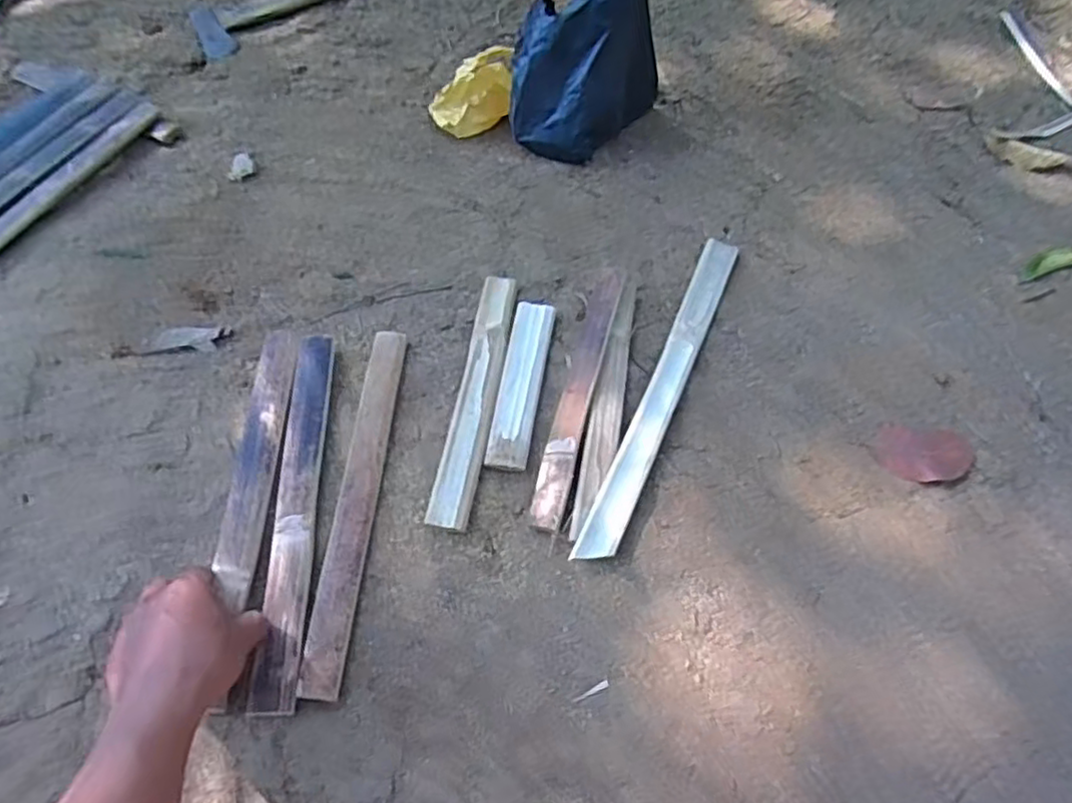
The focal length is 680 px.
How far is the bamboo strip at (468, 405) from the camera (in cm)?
67.3
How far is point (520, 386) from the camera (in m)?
0.67
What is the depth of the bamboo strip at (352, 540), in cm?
61.5
